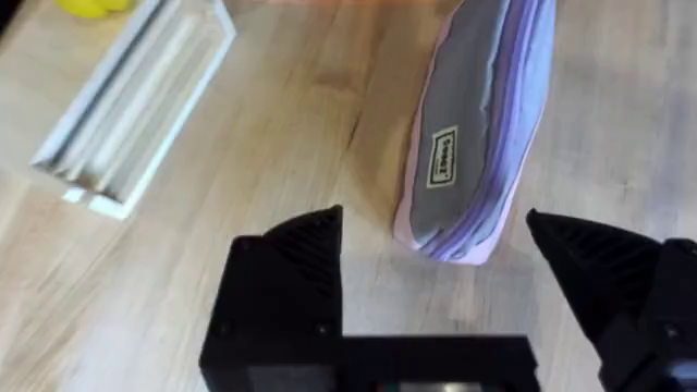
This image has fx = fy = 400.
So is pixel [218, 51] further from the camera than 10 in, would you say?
Yes
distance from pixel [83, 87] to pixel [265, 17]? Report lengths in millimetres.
158 mm
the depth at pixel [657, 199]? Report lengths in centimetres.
30.1 cm
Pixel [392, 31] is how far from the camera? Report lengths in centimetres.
34.3 cm
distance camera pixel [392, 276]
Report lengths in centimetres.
29.1 cm
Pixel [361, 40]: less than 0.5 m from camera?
Yes
